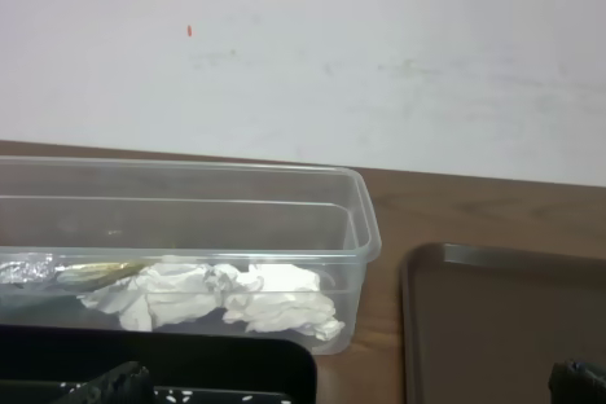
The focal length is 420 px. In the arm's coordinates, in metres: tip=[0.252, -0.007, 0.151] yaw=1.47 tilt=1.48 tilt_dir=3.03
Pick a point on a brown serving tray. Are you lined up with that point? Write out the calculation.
Brown serving tray: pixel (512, 311)
Spot straight below the gripper: below the picture
Gap right in the picture ≈ 0.164 m
Gap up in the picture ≈ 0.221 m
Picture right, in the arm's axes = (cos(yaw), sin(yaw)) = (cos(1.47), sin(1.47)) = (0.101, 0.995)
Picture up, in the arm's axes = (-sin(yaw), cos(yaw)) = (-0.995, 0.101)
Move = gap right * picture right + gap up * picture up = 0.164 * (0.101, 0.995) + 0.221 * (-0.995, 0.101) = (-0.203, 0.186) m
Target = tip + move = (0.252, -0.007) + (-0.203, 0.186) = (0.049, 0.179) m
Length of the move = sqrt((-0.203)^2 + 0.186^2) = 0.275 m
Lined up (within 0.02 m)? 0.275 >= 0.02, so no
